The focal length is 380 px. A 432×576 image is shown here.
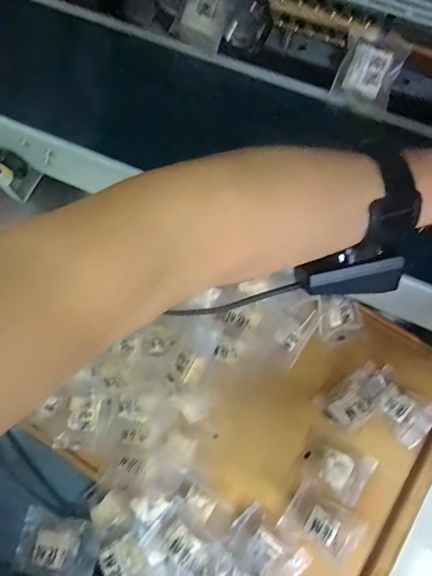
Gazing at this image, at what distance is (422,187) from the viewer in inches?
8.63

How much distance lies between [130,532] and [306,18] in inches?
19.38

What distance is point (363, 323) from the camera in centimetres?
42.8

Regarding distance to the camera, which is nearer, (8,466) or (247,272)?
(247,272)

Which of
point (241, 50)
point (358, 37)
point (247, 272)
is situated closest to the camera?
point (247, 272)

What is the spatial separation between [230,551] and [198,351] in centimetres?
19.9

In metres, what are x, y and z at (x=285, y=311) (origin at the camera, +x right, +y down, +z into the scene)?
(0.074, 0.025, 0.404)

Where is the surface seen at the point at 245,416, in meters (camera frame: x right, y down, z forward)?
(0.032, 0.141, 0.415)

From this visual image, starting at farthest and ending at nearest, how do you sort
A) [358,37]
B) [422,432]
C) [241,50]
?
1. [422,432]
2. [241,50]
3. [358,37]

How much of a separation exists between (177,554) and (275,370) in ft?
0.65

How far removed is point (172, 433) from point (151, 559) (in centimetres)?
11.5

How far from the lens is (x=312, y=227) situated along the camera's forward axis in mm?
202

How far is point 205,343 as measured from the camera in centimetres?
35.3

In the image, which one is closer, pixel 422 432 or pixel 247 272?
pixel 247 272

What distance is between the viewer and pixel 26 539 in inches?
13.81

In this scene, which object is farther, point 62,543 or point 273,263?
point 62,543

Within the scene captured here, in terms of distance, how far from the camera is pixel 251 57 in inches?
14.58

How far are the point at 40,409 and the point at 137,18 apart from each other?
0.41 meters

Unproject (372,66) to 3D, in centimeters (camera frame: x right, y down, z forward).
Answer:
(13.2, -18.6, 31.8)

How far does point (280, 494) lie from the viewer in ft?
1.28

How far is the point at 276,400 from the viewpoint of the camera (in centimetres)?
42.0

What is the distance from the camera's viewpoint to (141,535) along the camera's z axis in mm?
361

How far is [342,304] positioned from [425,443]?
0.558ft
